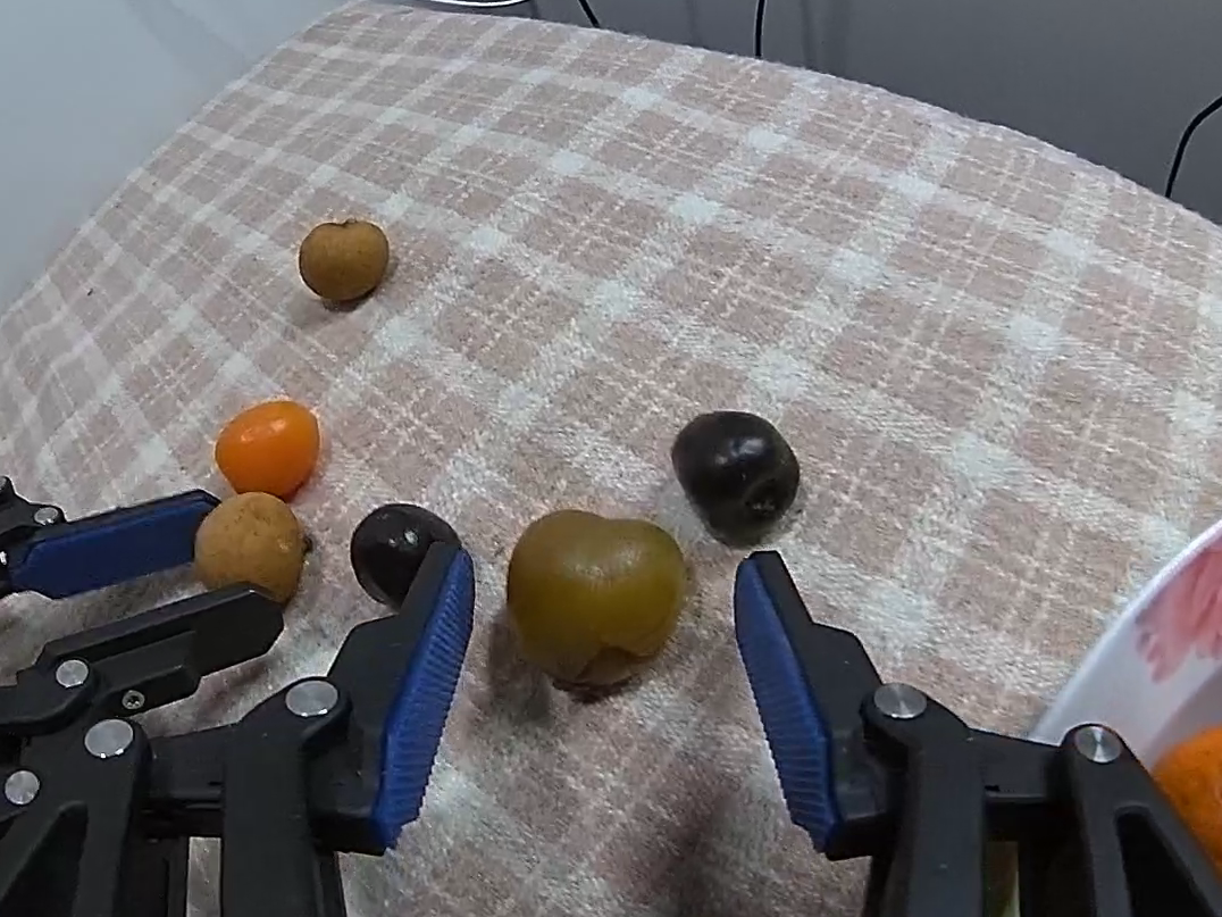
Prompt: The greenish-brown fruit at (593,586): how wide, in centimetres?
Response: roughly 3.1 cm

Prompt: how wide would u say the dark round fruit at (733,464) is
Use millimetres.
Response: roughly 21 mm

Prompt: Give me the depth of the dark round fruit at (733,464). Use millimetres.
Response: roughly 126 mm

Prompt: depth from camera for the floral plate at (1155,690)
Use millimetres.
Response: roughly 78 mm

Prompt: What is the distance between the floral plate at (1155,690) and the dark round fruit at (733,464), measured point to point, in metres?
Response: roughly 0.088 m

